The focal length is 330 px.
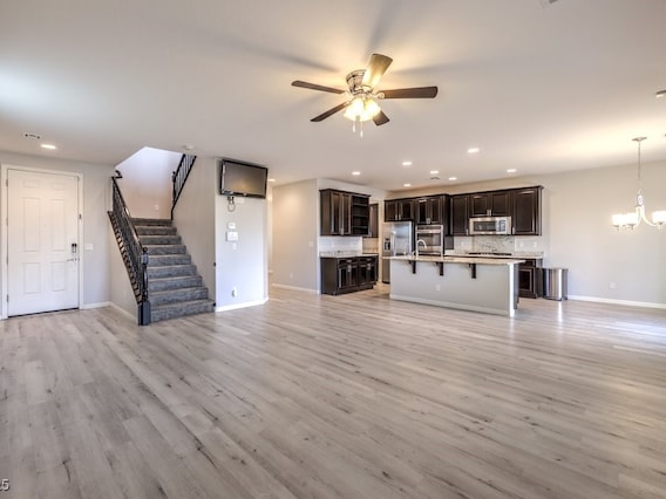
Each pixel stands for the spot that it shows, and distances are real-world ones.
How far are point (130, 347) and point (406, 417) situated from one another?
11.1 feet

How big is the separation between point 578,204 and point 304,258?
625cm

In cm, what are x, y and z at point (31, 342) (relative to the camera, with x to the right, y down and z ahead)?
(-388, 120, 406)

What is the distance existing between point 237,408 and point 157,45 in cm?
286

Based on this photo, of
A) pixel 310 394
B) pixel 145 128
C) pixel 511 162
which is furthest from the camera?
pixel 511 162

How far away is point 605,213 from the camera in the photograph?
23.4ft

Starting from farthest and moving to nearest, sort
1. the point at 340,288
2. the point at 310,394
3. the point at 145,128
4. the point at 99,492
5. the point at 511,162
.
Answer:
the point at 340,288 → the point at 511,162 → the point at 145,128 → the point at 310,394 → the point at 99,492

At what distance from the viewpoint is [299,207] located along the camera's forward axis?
8483mm

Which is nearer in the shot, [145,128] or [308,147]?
[145,128]

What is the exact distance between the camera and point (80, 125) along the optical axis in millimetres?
4033

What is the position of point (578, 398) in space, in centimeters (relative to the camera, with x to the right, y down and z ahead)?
(202, 123, 282)

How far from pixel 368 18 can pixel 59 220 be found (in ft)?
21.1

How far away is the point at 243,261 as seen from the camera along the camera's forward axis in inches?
255

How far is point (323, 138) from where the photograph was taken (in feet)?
15.9

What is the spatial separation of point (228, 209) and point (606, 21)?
17.9ft

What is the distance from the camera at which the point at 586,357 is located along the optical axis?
3780 millimetres

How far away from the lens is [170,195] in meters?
8.26

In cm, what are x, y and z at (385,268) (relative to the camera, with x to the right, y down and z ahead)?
(154, 58, 1002)

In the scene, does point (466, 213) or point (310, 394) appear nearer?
point (310, 394)

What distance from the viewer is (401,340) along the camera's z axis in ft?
14.3

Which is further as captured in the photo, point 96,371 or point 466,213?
point 466,213

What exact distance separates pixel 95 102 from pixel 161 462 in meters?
3.51

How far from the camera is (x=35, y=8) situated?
6.60ft
